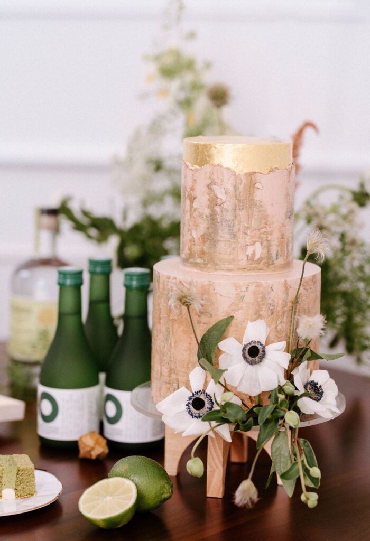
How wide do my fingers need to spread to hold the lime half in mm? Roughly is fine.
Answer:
around 51 millimetres
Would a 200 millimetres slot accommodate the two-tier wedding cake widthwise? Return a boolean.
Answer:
true
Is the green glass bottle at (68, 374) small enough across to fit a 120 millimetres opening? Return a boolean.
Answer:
true
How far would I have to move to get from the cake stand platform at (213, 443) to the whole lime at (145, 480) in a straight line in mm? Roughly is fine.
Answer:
around 80 millimetres
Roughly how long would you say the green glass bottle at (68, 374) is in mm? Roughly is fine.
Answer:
around 182 millimetres
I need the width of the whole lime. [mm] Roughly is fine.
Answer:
around 53 millimetres
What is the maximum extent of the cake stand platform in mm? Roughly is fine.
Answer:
around 197 millimetres
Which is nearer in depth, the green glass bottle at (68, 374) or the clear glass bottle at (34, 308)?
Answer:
the green glass bottle
